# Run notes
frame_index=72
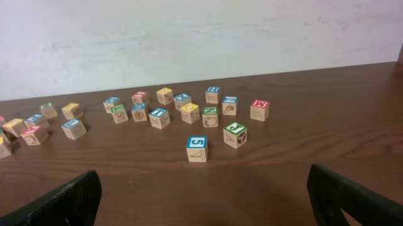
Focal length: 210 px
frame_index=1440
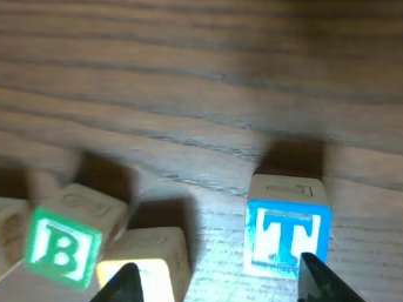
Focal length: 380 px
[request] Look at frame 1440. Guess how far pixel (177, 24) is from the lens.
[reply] 156 millimeters
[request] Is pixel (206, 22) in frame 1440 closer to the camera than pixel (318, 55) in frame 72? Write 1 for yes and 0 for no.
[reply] 1
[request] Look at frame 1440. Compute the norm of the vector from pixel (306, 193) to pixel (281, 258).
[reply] 26 millimeters
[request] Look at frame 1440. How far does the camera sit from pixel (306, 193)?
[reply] 143 millimeters
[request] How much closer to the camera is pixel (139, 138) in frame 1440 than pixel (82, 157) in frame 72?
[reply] 201 millimeters
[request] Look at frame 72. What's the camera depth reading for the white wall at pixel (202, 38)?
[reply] 556 millimeters
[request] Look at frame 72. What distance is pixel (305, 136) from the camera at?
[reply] 357 millimeters
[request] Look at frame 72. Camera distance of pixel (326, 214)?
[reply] 83 millimeters
